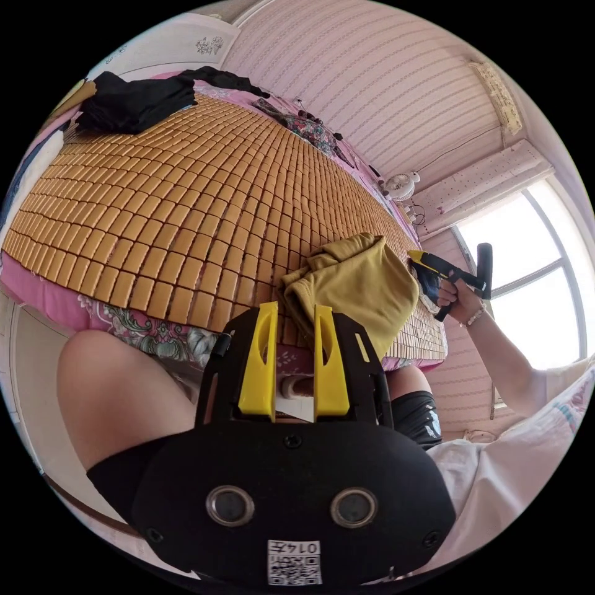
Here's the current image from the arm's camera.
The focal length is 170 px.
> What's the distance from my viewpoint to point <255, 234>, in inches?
Its depth is about 10.2 inches.
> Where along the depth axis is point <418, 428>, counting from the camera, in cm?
That's 26.2 centimetres.
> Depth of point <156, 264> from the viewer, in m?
That's 0.156 metres.
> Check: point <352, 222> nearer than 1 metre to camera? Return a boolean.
true
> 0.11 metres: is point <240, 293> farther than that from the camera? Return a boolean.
true
